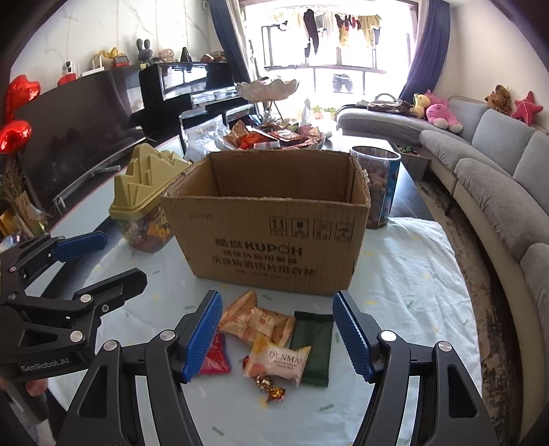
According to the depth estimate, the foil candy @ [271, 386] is 0.181 m from the camera.
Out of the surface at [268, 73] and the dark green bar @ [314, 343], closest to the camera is the dark green bar @ [314, 343].
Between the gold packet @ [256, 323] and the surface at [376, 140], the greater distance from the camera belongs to the surface at [376, 140].
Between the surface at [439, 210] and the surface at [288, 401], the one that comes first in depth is the surface at [288, 401].
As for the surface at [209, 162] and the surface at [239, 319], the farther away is the surface at [209, 162].
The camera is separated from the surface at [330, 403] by 0.168 m.
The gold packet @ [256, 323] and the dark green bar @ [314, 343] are 0.072 m apart.
